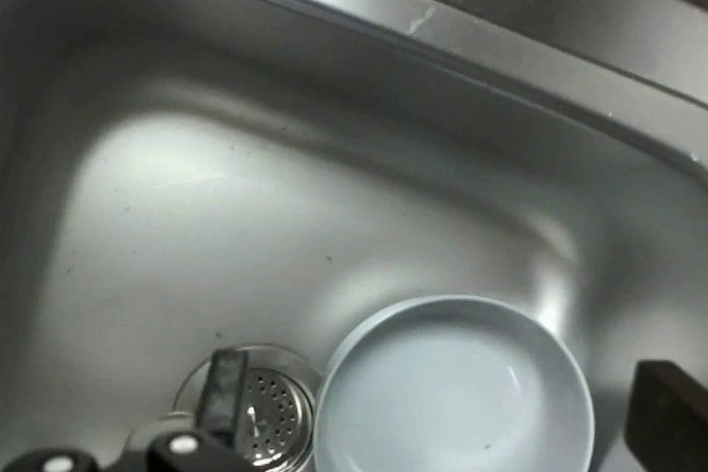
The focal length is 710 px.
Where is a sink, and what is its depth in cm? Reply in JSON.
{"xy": [469, 44], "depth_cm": 33.3}
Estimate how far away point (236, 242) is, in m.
0.472
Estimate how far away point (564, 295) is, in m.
0.501
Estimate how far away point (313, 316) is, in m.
0.487
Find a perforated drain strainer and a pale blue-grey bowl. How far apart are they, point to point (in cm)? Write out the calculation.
Perforated drain strainer: pixel (274, 415), depth ≈ 49.0 cm
Pale blue-grey bowl: pixel (451, 420), depth ≈ 50.8 cm
Difference across the image ≈ 12.6 cm
Depth difference = 50.8 − 49.0 = 1.8 cm
Total distance = √(difference across the image² + depth difference²) = √(12.6² + 1.8²) = 12.7 cm
